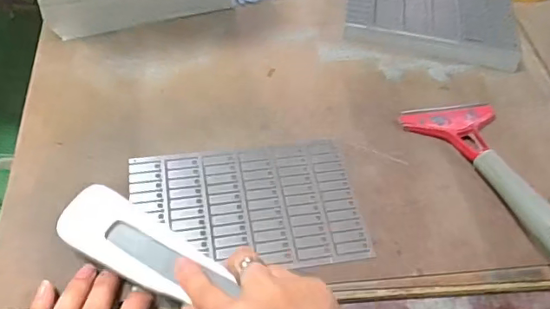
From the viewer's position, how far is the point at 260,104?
1.604 ft

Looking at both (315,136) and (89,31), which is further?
(89,31)

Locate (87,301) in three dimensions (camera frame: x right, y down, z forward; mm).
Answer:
(-132, 103, 348)

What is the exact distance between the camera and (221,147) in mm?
454

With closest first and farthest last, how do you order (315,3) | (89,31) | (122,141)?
1. (122,141)
2. (89,31)
3. (315,3)

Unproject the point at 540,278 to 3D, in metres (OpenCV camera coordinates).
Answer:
(0.222, 0.103, 0.415)

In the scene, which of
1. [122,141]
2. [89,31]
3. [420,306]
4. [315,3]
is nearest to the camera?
[420,306]

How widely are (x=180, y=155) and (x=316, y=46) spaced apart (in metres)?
0.203

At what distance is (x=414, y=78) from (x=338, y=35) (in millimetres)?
96

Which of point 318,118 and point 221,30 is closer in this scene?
point 318,118

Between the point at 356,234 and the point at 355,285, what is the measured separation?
0.043 metres

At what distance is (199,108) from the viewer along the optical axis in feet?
1.563

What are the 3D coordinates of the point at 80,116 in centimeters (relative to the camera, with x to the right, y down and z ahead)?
(-17.8, -3.5, 45.4)

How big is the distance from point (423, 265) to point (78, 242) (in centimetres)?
26.7

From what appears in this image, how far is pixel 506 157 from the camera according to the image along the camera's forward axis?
1.582 feet

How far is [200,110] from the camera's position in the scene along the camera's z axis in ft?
1.559

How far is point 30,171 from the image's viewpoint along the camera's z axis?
41.8cm

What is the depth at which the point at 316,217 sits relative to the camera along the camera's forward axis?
1.379 feet

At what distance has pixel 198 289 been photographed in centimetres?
32.7

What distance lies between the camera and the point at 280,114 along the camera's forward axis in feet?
1.589

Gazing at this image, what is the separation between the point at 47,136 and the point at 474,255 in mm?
381

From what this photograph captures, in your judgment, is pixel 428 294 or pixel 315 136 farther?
pixel 315 136
